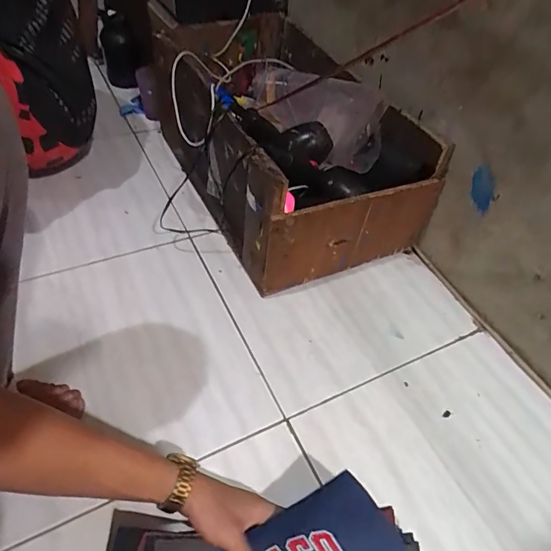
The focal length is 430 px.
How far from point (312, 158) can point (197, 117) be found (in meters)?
0.28

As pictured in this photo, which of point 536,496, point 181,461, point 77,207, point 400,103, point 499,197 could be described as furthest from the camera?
point 77,207

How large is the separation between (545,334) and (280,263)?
0.43m

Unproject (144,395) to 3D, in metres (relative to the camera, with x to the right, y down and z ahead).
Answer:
(-0.186, 0.171, 0.612)

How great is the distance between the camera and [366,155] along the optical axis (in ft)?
2.39

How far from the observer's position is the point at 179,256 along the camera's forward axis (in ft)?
2.65

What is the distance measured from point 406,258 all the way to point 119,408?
0.57 meters

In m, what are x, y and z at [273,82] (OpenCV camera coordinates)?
(-0.003, -0.426, 0.951)

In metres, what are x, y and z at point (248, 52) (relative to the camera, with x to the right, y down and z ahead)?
(-0.068, -0.568, 1.095)

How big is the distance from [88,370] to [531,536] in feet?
2.05

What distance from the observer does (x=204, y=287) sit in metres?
0.76

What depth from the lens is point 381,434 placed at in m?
0.61

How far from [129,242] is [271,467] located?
0.49 metres

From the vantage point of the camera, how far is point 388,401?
641 millimetres

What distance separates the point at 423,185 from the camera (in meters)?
0.72

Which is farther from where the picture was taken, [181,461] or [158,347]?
[158,347]

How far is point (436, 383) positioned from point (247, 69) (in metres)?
0.82

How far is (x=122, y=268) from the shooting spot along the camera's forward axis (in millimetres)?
770

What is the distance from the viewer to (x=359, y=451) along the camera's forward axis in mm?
591

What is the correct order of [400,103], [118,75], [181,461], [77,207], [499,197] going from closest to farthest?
1. [181,461]
2. [499,197]
3. [400,103]
4. [77,207]
5. [118,75]

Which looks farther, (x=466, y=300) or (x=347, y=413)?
(x=466, y=300)

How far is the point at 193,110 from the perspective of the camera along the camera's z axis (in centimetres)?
84.4

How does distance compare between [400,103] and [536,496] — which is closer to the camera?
[536,496]
